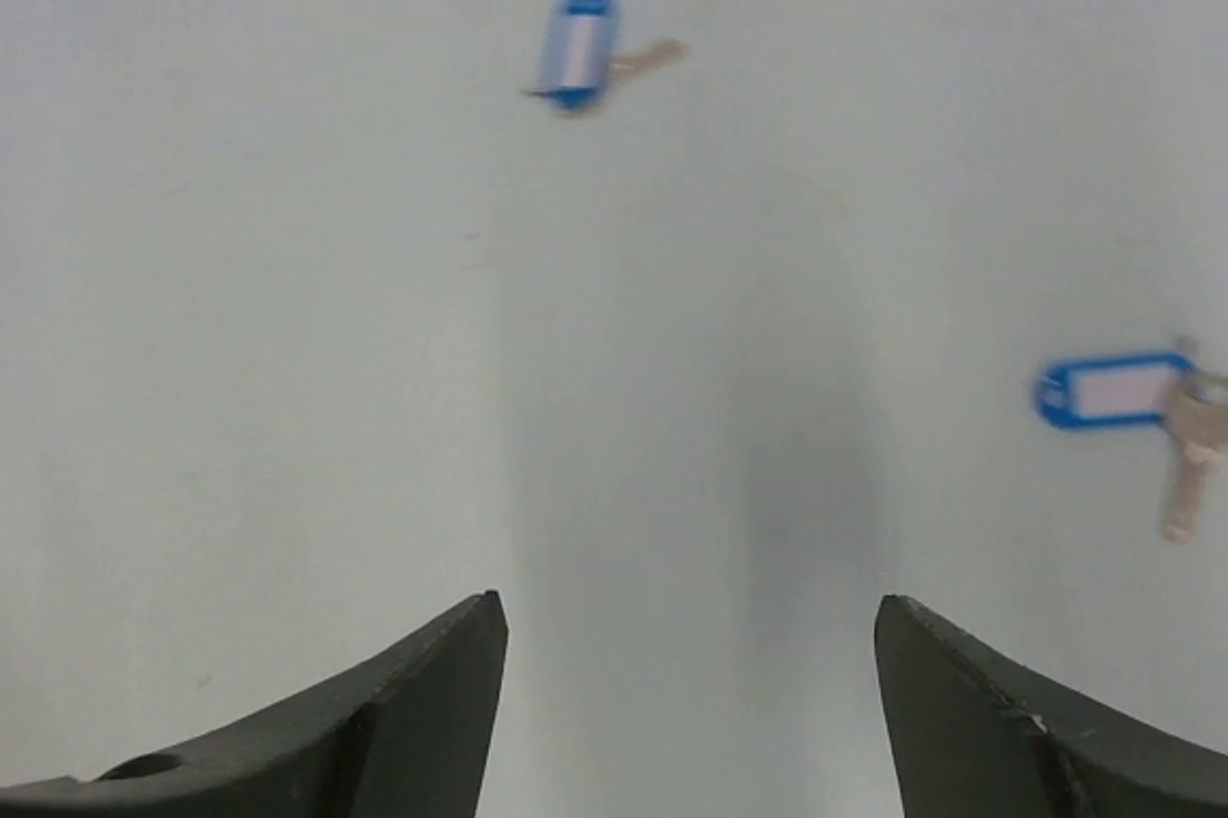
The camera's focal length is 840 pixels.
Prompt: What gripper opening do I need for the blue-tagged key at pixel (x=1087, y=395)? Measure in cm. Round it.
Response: 2

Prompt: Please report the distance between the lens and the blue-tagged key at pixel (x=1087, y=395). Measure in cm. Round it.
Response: 27

